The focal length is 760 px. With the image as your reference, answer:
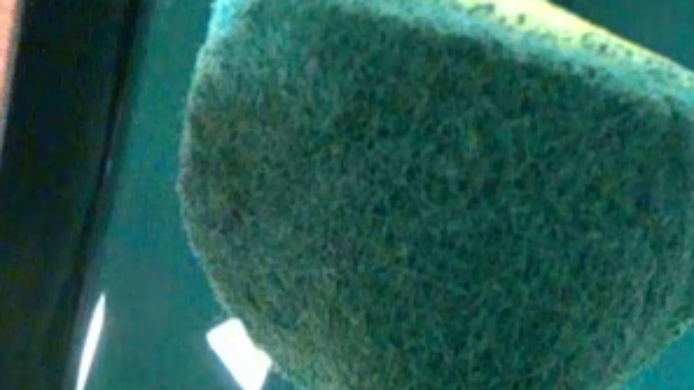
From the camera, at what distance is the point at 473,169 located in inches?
2.90

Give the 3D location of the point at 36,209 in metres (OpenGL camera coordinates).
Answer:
(-0.059, -0.003, -0.156)

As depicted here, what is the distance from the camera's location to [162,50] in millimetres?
164

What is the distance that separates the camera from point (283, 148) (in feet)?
0.262

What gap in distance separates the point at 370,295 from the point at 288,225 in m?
0.012

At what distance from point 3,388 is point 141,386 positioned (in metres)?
0.029

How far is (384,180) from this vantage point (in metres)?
0.076

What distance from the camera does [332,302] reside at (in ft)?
0.262

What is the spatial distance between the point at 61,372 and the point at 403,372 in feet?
0.414

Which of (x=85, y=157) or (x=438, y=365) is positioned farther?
(x=85, y=157)

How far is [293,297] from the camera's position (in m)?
0.082

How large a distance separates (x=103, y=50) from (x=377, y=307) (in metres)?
0.105

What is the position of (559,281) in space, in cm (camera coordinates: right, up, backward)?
(2.1, -0.9, -7.4)

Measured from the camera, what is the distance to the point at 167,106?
0.546 ft

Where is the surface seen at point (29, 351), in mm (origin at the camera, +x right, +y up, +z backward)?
(-66, -33, -168)

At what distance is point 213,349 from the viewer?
6.98 inches

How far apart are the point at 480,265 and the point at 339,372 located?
19 mm

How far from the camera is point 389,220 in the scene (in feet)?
0.250

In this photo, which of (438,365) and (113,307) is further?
(113,307)
